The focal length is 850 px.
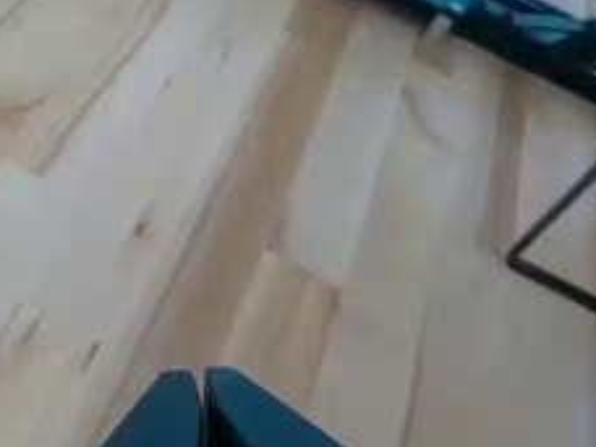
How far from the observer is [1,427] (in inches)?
11.97

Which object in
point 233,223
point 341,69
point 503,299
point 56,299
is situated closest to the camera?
point 56,299

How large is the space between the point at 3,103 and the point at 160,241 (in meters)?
0.111

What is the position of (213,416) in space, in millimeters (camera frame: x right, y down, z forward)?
(-9, 21, 91)

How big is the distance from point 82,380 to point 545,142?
39.0 centimetres

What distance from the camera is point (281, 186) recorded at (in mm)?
468

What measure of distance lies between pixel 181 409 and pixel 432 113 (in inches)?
19.89

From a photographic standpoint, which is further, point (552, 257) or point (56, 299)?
point (552, 257)

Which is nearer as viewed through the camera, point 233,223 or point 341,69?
point 233,223

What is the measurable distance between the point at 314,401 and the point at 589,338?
187 mm

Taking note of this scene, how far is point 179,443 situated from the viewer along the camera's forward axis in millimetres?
80

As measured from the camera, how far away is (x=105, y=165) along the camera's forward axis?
1.376 ft

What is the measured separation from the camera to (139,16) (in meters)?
0.514

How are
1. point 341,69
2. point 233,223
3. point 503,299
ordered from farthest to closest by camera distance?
point 341,69
point 503,299
point 233,223

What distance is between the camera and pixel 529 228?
54.0 cm

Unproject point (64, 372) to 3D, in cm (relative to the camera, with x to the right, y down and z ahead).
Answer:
(-9.5, 6.1, 33.3)

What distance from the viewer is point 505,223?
534 millimetres

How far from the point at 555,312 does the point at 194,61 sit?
24.7 cm

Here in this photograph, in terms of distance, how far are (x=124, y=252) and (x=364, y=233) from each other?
0.141 metres

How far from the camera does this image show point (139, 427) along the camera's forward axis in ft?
0.278

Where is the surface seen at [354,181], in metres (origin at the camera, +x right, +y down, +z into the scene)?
(0.029, -0.023, 0.497)

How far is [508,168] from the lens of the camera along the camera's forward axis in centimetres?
57.4

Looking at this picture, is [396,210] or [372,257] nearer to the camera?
[372,257]
